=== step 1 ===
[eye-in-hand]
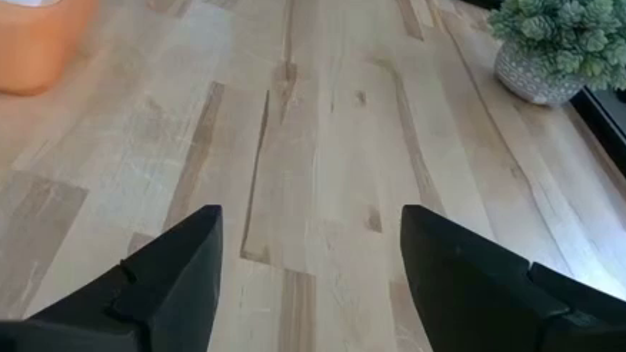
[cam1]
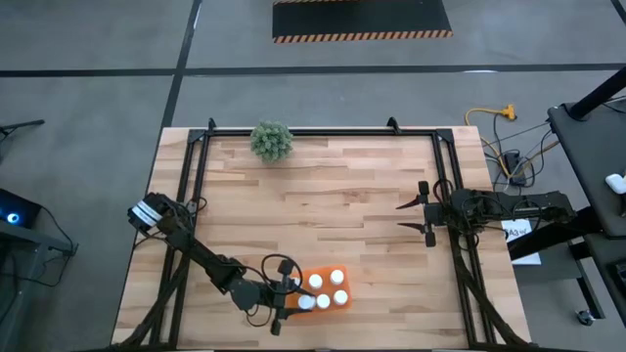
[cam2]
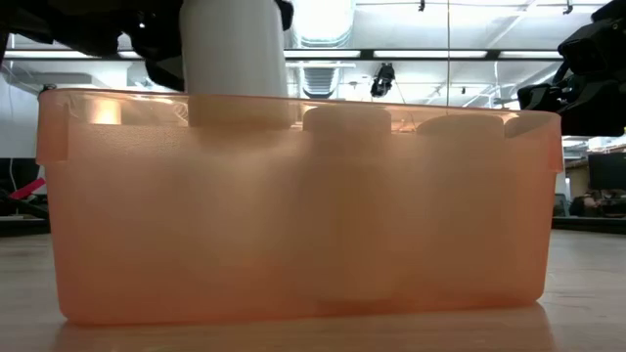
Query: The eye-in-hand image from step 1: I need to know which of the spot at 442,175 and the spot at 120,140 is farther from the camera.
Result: the spot at 442,175
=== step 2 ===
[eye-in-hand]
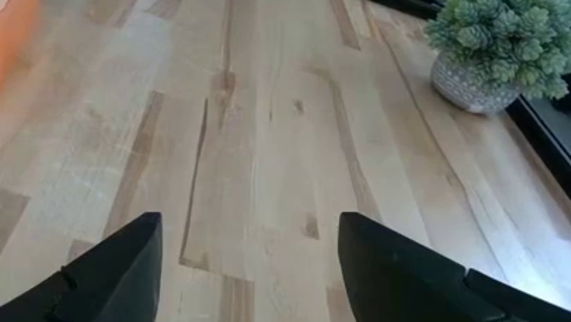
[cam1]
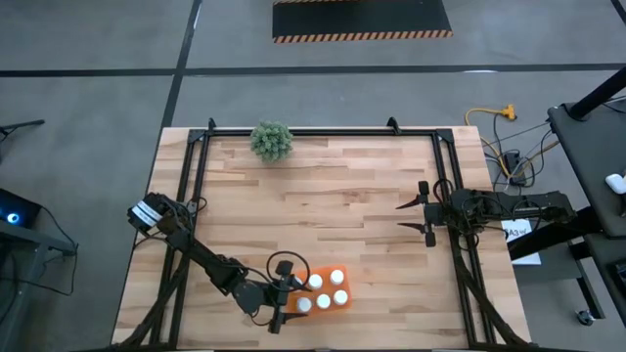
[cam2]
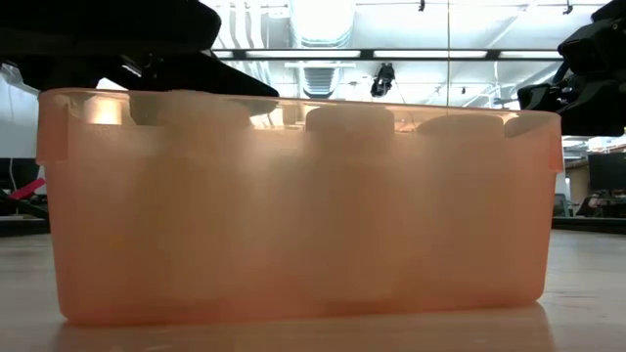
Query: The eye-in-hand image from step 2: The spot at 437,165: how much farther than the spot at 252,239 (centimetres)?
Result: approximately 15.4 cm
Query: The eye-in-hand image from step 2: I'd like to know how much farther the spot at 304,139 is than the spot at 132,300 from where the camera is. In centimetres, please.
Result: approximately 31.4 cm
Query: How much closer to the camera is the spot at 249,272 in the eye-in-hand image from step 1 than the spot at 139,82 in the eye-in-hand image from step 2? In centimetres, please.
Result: 10.6 cm
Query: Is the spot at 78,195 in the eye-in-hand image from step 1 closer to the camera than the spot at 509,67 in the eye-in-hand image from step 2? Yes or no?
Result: yes
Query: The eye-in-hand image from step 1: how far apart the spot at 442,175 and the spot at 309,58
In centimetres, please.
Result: approximately 16.7 cm
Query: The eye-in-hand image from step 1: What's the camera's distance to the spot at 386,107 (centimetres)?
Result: approximately 42.6 cm
